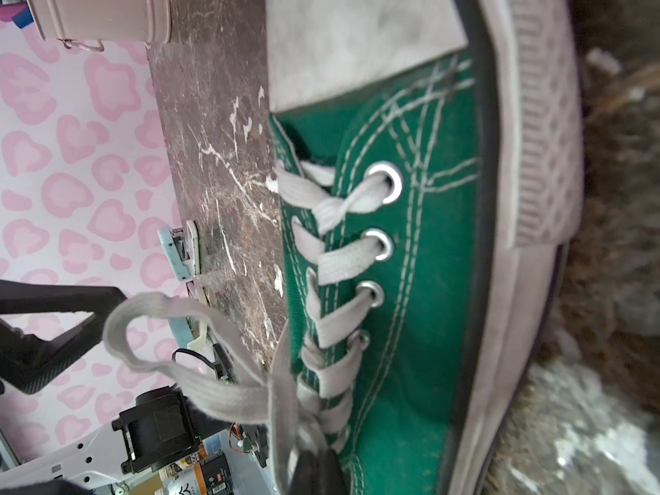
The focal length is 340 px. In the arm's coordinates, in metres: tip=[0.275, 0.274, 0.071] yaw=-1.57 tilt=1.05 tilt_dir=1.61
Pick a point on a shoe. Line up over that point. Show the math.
Shoe: at (424, 97)
Spot straight below the gripper: (402, 417)
Offset right in the picture ≈ -0.004 m
Offset up in the picture ≈ 0.087 m
Picture right, in the arm's axes = (cos(yaw), sin(yaw)) = (cos(-1.57), sin(-1.57)) = (0.001, -1.000)
Picture up, in the arm's axes = (-sin(yaw), cos(yaw)) = (1.000, 0.001)
Move = offset right × picture right + offset up × picture up = -0.004 × (0.001, -1.000) + 0.087 × (1.000, 0.001) = (0.087, 0.004) m
New position = tip + move = (0.275, 0.274) + (0.087, 0.004) = (0.362, 0.278) m
Distance to move = √(0.087² + 0.004²) = 0.087 m
Lined up already (within 0.02 m)? 0.087 ≥ 0.02, so no
